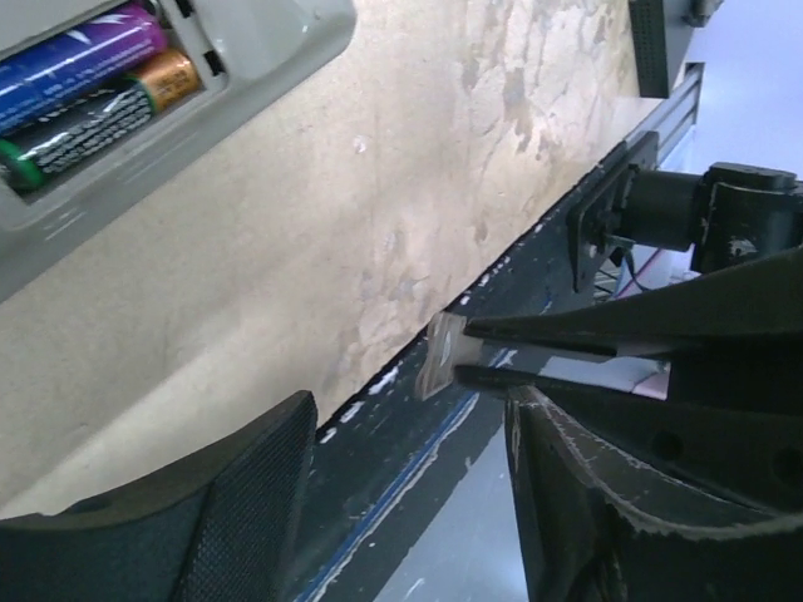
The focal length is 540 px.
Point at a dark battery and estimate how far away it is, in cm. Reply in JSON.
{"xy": [37, 151], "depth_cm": 9.6}
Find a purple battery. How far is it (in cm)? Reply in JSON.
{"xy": [52, 72], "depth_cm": 9.6}
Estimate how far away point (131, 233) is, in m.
0.135
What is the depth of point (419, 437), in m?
0.278
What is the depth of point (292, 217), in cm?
17.8
